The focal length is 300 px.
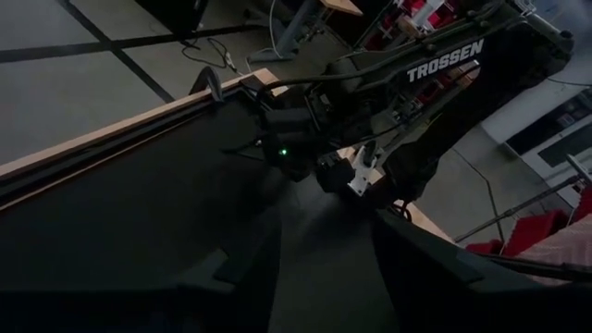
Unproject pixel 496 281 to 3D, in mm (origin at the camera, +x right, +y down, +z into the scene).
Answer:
(39, 22, 58)

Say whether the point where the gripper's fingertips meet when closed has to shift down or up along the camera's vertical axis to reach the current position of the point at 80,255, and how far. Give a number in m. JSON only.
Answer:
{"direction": "down", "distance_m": 0.068}

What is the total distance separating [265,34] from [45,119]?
2.289 metres

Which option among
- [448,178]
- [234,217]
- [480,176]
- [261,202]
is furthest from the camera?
[480,176]

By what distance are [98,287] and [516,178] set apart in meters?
5.877

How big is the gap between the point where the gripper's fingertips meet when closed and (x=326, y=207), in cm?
46.3

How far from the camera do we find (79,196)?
32.9cm

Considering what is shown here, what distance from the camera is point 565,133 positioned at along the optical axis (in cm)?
444.6

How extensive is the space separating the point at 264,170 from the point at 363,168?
0.881 ft

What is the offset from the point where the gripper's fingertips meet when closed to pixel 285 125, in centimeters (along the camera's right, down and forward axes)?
(-2.6, -7.4, 26.9)

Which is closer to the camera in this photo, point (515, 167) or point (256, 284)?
point (256, 284)

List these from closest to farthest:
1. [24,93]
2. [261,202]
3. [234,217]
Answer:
[234,217] < [261,202] < [24,93]

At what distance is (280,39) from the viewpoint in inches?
110.69

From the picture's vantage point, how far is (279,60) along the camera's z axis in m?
2.829

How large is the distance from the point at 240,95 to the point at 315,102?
28.1 centimetres

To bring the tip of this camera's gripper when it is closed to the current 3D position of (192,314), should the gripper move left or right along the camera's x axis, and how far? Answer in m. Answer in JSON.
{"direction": "left", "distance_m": 0.023}

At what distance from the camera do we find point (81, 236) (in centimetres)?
30.8

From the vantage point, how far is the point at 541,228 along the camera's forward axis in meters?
1.419

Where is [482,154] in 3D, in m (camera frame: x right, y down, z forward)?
(2.878, -0.237, 4.640)

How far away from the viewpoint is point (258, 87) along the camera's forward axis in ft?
2.142

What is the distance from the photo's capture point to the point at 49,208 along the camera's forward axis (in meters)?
0.306

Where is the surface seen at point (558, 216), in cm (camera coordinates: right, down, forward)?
(128.0, 23.5, 145.7)

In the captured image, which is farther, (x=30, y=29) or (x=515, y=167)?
(x=515, y=167)

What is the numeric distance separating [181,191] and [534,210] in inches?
171.63

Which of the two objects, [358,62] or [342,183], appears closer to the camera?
[358,62]

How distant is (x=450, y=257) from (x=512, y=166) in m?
6.333

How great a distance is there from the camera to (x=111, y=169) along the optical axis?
370mm
